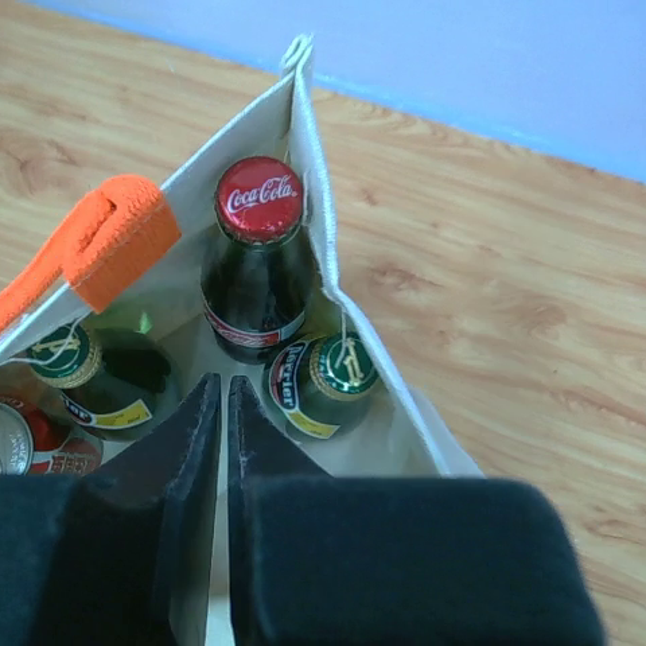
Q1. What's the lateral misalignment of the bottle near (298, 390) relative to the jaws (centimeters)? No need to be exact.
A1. right 3 centimeters

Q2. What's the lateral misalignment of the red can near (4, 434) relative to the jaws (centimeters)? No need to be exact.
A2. left 12 centimeters

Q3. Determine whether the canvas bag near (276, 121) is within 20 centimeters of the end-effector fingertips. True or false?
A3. true

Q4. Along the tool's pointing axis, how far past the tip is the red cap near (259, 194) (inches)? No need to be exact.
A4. about 2 inches

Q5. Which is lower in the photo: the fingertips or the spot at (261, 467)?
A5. the spot at (261, 467)

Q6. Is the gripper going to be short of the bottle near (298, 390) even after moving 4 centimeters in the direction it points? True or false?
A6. true

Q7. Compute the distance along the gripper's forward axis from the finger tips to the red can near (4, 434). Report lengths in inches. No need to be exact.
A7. about 2 inches

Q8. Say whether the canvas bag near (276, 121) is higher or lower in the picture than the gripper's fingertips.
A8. higher

